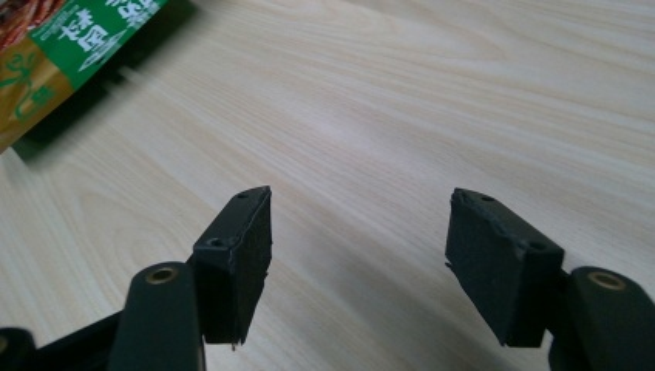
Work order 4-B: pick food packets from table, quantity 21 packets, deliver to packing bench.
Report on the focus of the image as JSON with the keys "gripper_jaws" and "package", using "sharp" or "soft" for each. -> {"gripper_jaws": "sharp", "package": "soft"}
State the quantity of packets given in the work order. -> 21 packets
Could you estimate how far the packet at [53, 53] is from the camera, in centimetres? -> approx. 23.8 centimeters
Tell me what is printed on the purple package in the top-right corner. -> The package is green and golden-brown and sits in the top-left corner, with white characters printed on its green part.
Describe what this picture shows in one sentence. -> Two black gripper jaws are held open above a pale wood-grain surface, with part of a green and golden-brown food package visible in the top-left corner.
